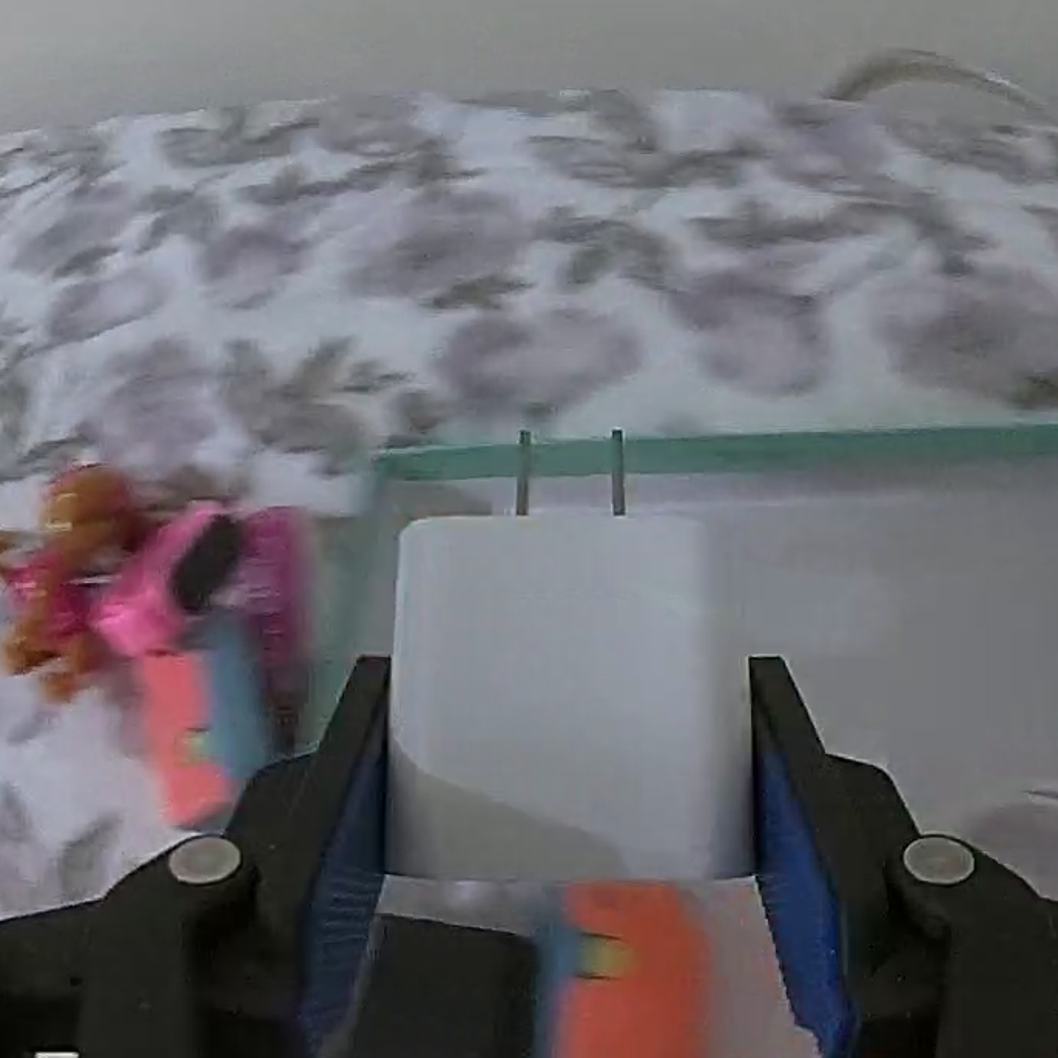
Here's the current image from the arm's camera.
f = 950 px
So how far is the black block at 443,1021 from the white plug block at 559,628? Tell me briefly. They're about 0.147 m apart.
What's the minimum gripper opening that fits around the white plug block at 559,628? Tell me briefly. It measures about 0.039 m.
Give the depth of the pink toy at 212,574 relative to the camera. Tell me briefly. Depth: 0.268 m.
